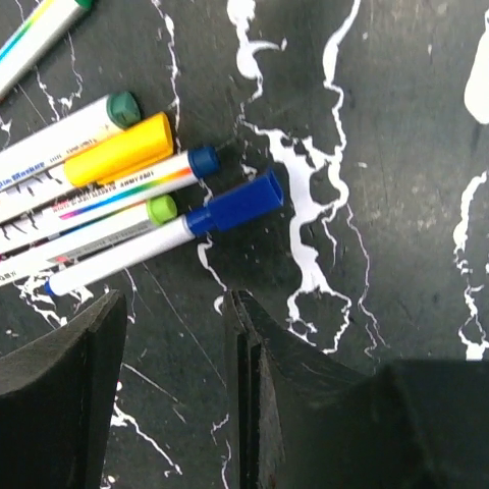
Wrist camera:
> How far back from the lens is the white pen barrel at (170, 234) in inches? Leave out the unit.
6.3
> Please estimate the real-world length of the blue cap at (255, 199), taking its longest visible dimension. (in inches) Leave out the unit.
1.4
> please estimate depth for the blue cap at (255, 199)
(in inches) Leave out the unit.
5.7
> I need the width of the blue cap at (255, 199). (in inches) Leave out the unit.
0.5
> Taking depth into account, what's the distance between the blue cap at (255, 199) and the white pen barrel at (170, 234) in inches? Leave out the unit.
1.4
